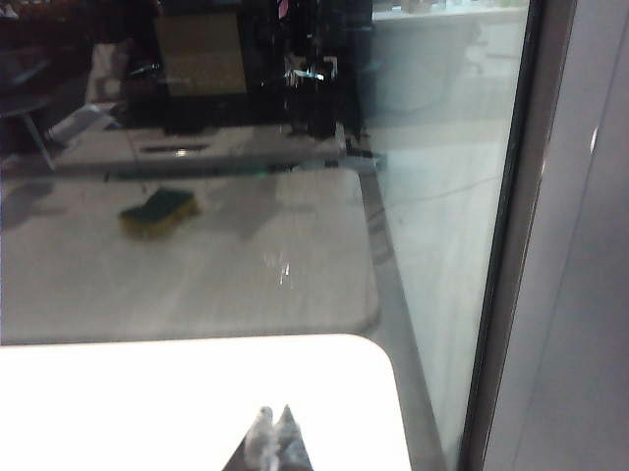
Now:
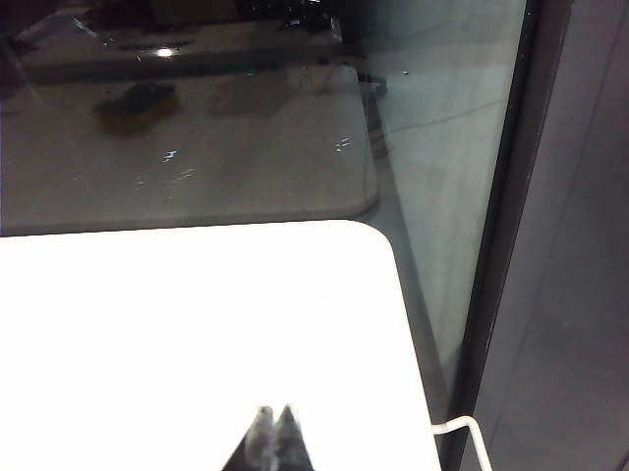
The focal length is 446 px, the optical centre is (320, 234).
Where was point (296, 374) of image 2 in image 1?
out of view
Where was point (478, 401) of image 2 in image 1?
out of view
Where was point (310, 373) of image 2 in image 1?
out of view
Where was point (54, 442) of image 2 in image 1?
out of view
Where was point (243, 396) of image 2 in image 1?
out of view
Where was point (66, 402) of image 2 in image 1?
out of view
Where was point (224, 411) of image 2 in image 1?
out of view
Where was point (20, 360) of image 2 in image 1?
out of view
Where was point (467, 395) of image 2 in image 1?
out of view
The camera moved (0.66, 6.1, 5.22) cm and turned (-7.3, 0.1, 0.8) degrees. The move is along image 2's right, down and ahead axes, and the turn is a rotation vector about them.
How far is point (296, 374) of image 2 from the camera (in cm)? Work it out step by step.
In image 1: out of view, so can't triangulate
Estimated depth ≈ 28.7 cm
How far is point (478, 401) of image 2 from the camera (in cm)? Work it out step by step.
In image 1: out of view, so can't triangulate
Estimated depth ≈ 55.2 cm
